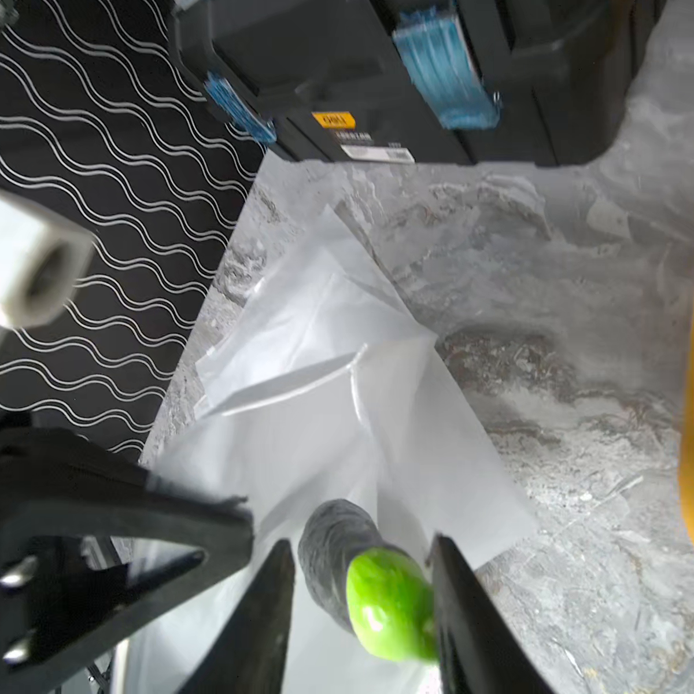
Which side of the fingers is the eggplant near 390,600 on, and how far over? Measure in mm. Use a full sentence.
Laterally, the eggplant near 390,600 lies away from the gripper tips by 5 mm to the right.
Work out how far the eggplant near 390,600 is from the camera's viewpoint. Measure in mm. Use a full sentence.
Seen from the camera, the eggplant near 390,600 lies at a depth of 83 mm.
